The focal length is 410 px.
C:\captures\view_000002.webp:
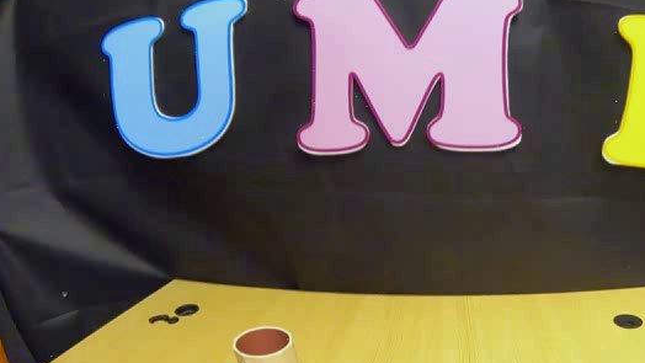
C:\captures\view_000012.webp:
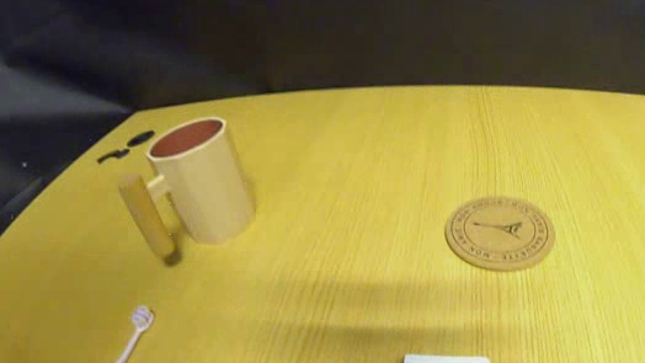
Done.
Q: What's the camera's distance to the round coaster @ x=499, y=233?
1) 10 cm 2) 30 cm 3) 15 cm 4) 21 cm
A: 2
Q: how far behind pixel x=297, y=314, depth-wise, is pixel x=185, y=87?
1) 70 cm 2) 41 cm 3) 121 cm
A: 2
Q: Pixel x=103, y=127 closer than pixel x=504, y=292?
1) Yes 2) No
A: 2
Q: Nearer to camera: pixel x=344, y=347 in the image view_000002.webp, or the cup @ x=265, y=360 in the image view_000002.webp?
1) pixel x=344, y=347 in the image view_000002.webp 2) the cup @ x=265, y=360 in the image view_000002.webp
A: 2
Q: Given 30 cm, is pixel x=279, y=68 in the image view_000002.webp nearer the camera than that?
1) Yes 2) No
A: 2
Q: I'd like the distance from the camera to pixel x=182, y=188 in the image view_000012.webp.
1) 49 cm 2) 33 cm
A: 2
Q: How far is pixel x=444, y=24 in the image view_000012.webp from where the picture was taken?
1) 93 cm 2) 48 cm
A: 2
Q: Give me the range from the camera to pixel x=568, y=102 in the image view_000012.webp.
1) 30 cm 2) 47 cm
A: 2
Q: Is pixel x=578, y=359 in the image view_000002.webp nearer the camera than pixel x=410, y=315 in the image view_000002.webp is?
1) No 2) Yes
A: 2
